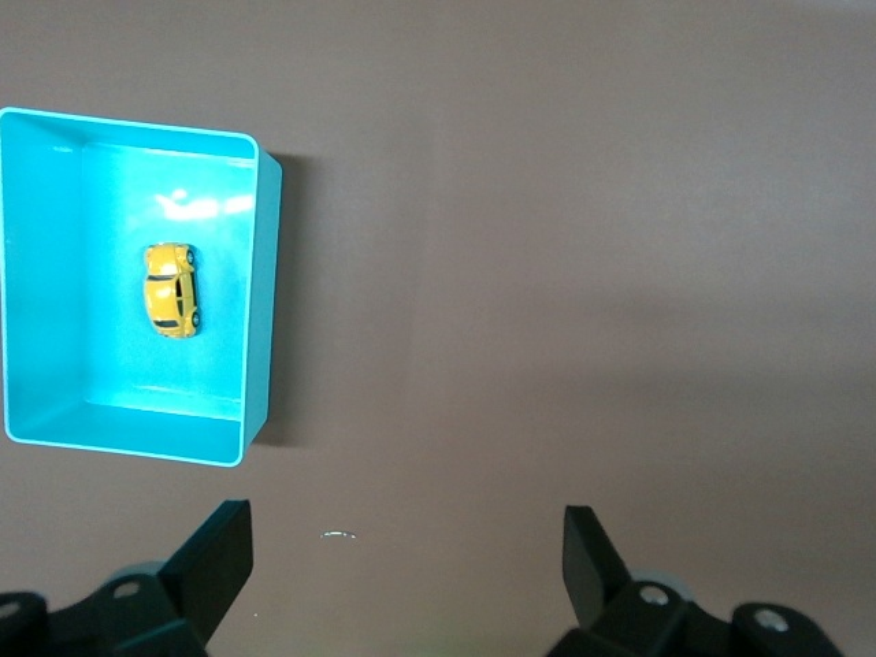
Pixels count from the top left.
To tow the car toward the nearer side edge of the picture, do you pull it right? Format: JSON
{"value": "no"}
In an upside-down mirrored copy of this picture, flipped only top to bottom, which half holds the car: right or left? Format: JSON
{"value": "left"}
